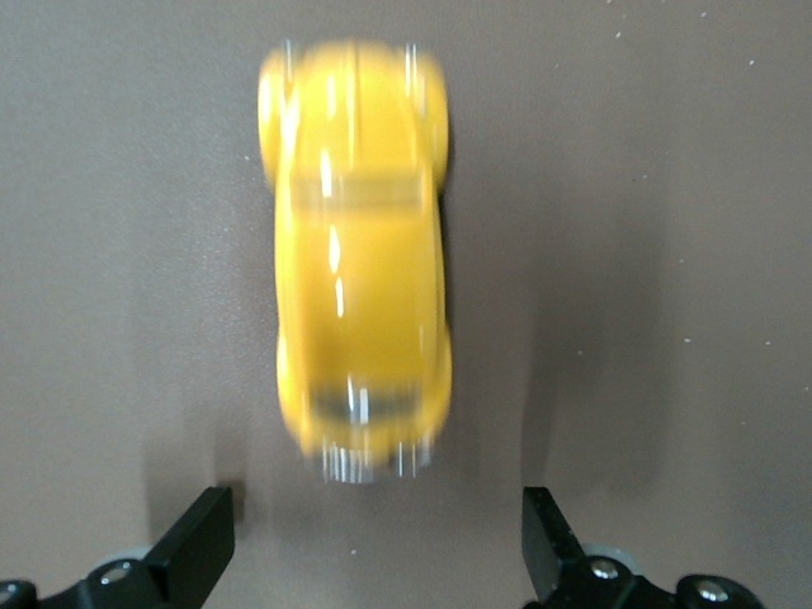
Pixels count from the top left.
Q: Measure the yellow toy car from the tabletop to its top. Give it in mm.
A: 30 millimetres.
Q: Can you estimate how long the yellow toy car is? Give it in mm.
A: 126 millimetres.
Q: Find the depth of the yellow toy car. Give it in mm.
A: 109 millimetres.
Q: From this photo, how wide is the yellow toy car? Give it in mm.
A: 40 millimetres.
